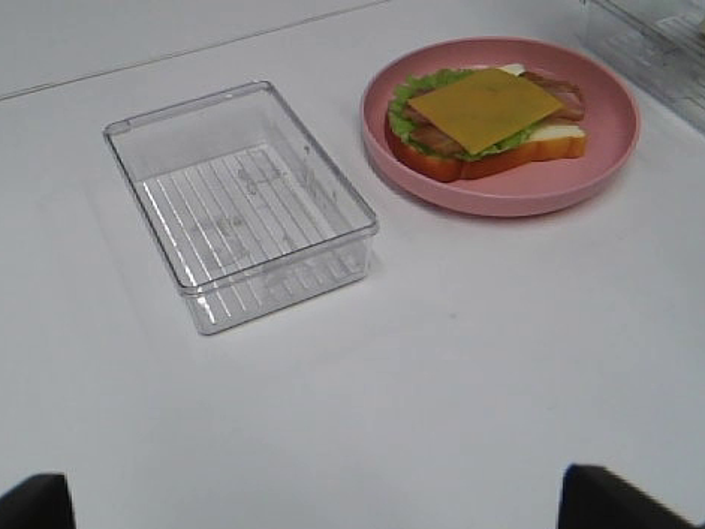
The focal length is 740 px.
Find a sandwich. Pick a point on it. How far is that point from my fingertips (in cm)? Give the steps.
Where the fingertips would meet: pixel (312, 521), depth ≈ 12.1 cm
Sandwich: pixel (470, 123), depth ≈ 55.5 cm
Forward = object depth - fingertip depth = 55.5 - 12.1 = 43.4 cm
Right of the fingertips ≈ 11.8 cm
Down from the fingertips ≈ -18.4 cm
Total distance = √(forward² + right² + down²) = √(43.4² + 11.8² + (-18.4)²) = 48.6 cm
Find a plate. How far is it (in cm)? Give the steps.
Pixel: (536, 188)
Opposite edges: (362, 127), (638, 127)
Apparent size = 638 - 362 = 276 px
True size ≈ 20.4 cm
Distance from the camera = focal length · true size / apparent size = 740 · 20.4 / 276 = 54.7 cm
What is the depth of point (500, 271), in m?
0.499
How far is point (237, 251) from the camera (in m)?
0.522
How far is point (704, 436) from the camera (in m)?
0.410
